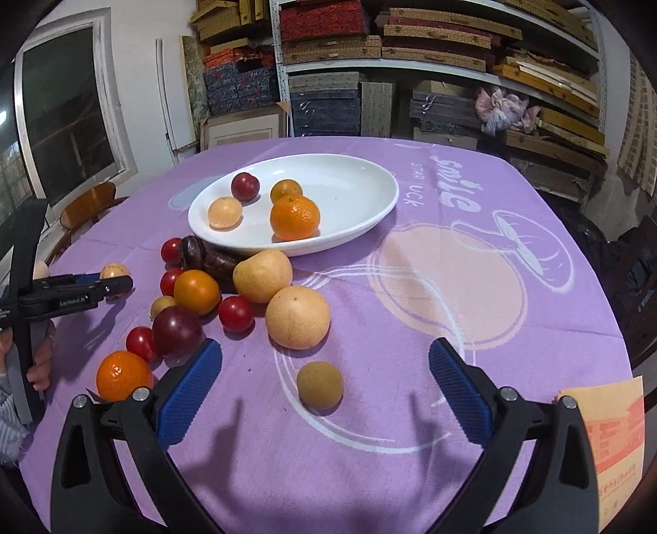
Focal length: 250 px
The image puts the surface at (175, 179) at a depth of 0.516 m.
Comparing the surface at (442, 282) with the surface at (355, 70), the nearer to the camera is the surface at (442, 282).
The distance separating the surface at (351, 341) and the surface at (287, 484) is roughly 0.105 m.
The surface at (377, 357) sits 0.160 m from the camera.
